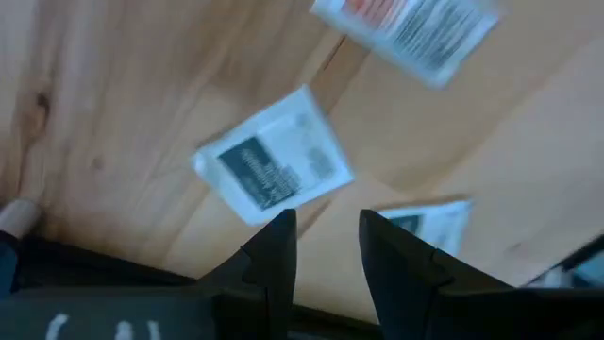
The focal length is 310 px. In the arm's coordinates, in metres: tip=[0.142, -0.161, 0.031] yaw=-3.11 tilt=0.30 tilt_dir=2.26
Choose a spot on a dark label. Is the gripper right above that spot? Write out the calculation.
Dark label: at (267, 180)
Going straight down, the gripper lands at: (312, 174)
Error right in the picture ~ -0.020 m
Error up in the picture ~ -0.002 m
Picture right, in the arm's axes = (cos(yaw), sin(yaw)) = (cos(-3.11), sin(-3.11)) = (-1.000, -0.032)
Picture up, in the arm's axes = (-sin(yaw), cos(yaw)) = (0.032, -1.000)
Move = error right * picture right + error up * picture up = -0.020 * (-1.000, -0.032) + (-0.002) * (0.032, -1.000) = (0.020, 0.003) m
New position = tip + move = (0.142, -0.161) + (0.020, 0.003) = (0.162, -0.158) m
Length of the move = sqrt(0.020**2 + 0.003**2) = 0.02022 m
Lined up (within 0.02 m)? 0.02022 >= 0.02, so no
